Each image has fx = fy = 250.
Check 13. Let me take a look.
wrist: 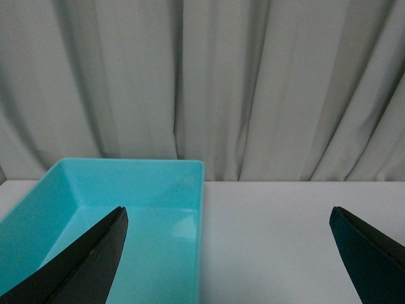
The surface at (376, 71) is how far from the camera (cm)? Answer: 38.0
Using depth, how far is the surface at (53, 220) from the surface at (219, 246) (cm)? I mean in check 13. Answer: 26.4
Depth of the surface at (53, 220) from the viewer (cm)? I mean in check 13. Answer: 39.4
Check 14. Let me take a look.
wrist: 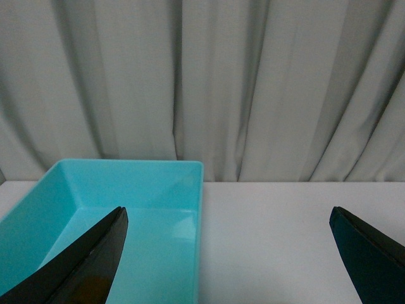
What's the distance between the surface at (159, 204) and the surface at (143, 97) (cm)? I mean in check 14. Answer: 18.9
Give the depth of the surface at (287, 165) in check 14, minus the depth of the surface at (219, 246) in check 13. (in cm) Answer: 10.9
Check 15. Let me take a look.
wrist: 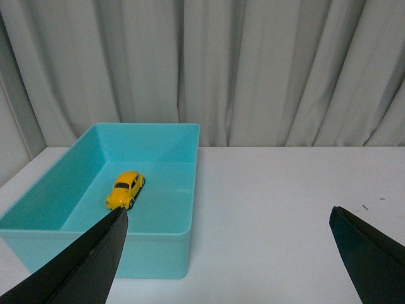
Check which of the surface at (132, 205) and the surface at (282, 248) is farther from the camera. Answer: surface at (132, 205)
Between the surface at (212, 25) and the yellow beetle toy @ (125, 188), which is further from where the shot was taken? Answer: surface at (212, 25)
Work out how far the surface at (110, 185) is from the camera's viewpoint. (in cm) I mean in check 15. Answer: 52.2
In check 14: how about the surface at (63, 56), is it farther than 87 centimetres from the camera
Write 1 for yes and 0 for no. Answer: 0
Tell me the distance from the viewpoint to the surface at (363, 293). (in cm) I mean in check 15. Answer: 8.4
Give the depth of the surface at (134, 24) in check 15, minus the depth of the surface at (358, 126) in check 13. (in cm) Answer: 7.2
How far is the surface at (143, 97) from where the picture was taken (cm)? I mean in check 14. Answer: 41.3
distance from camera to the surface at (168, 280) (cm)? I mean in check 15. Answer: 34.8
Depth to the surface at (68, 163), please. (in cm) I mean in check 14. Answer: 41.6
